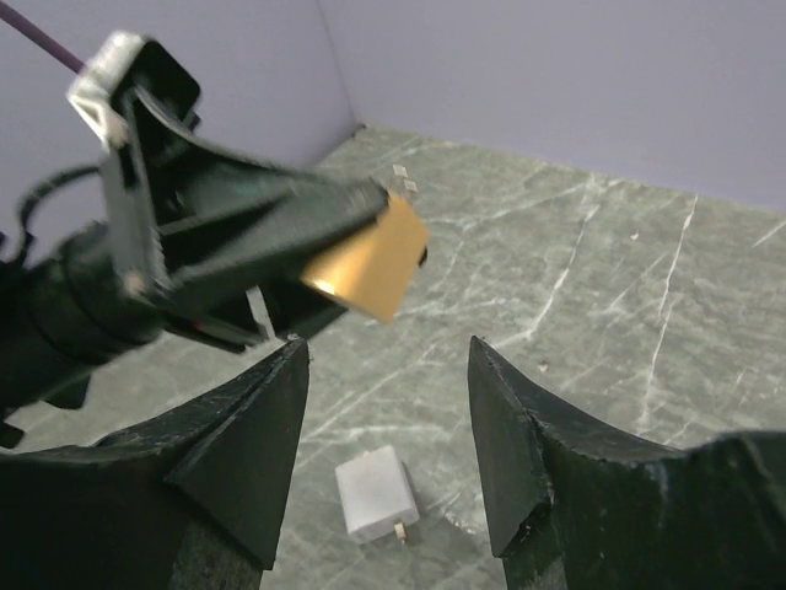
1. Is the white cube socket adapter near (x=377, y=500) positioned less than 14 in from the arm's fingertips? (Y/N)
Y
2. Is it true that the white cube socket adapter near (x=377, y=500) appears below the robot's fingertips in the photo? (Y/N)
Y
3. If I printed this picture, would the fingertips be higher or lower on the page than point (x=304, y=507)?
higher
